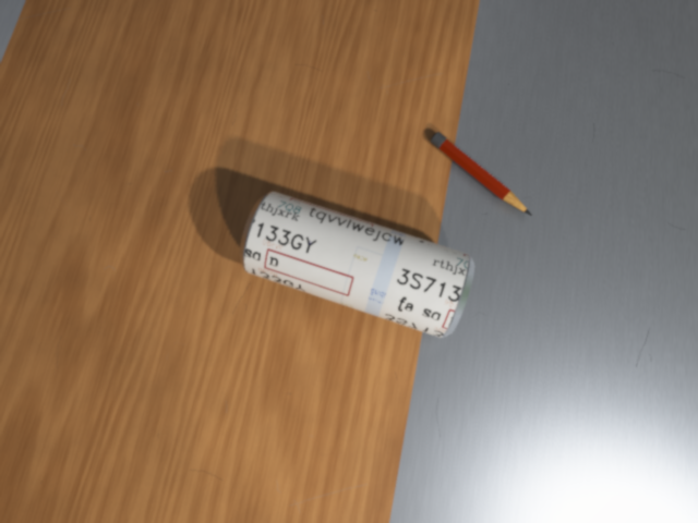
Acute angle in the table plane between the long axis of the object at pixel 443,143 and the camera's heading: 45°
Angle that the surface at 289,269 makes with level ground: 49°
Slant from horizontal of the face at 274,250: 29°
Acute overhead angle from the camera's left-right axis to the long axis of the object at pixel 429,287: 19°
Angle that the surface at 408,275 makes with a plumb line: 84°
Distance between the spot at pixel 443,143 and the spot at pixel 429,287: 11.9 centimetres
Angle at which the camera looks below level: 77°
